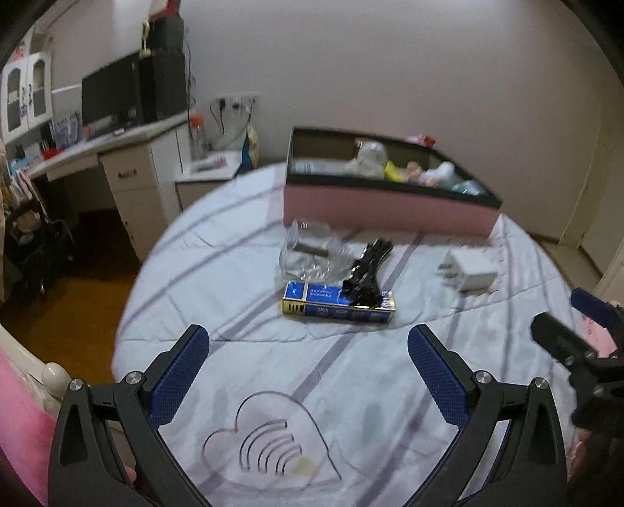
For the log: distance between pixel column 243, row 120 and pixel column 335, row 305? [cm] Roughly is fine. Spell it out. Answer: one hundred thirty centimetres
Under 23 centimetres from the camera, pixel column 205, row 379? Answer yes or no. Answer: yes
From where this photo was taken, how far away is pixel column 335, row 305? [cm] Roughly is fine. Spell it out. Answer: sixteen centimetres
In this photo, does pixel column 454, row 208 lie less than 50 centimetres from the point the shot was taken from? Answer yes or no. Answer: yes
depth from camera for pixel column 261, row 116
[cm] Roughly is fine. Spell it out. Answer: one hundred fourteen centimetres
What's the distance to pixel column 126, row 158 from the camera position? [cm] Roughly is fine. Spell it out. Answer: seventy-two centimetres
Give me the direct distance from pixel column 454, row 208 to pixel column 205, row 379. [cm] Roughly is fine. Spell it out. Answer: twenty-nine centimetres
